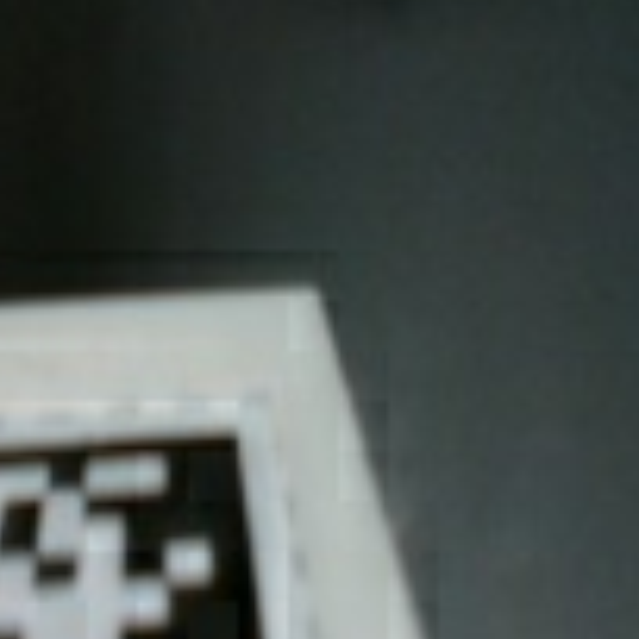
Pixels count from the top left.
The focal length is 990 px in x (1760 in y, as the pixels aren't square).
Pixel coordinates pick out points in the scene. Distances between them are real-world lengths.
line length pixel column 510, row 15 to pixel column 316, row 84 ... 25 millimeters
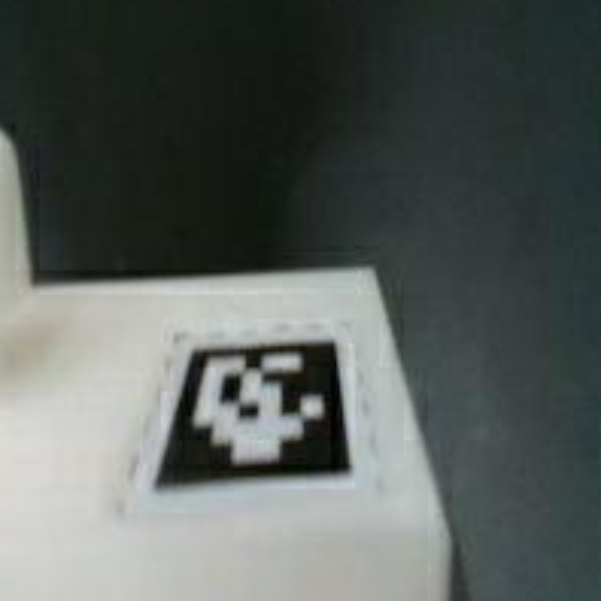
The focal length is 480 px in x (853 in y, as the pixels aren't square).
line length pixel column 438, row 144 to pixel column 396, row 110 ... 12 millimeters
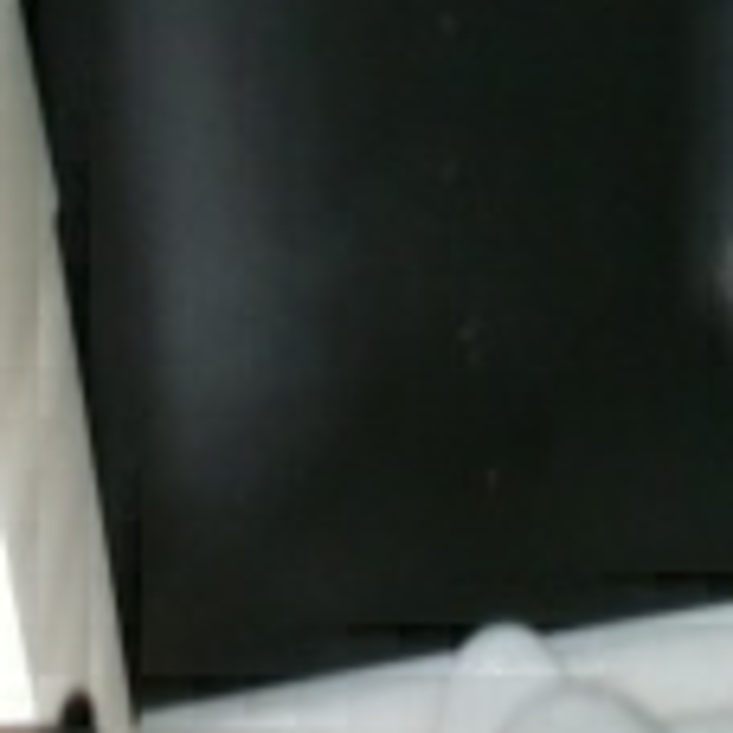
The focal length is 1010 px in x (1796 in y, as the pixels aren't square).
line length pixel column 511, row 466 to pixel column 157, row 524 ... 54 millimeters
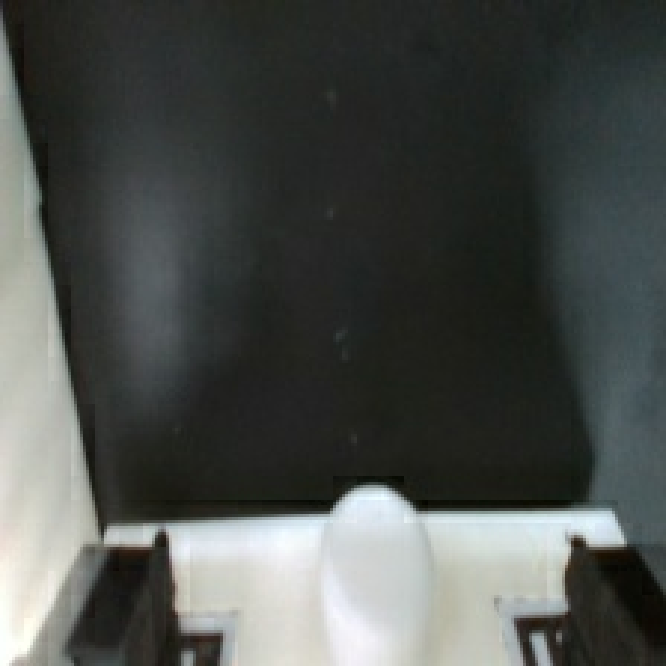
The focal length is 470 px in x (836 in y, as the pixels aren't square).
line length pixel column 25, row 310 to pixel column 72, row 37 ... 28 millimeters
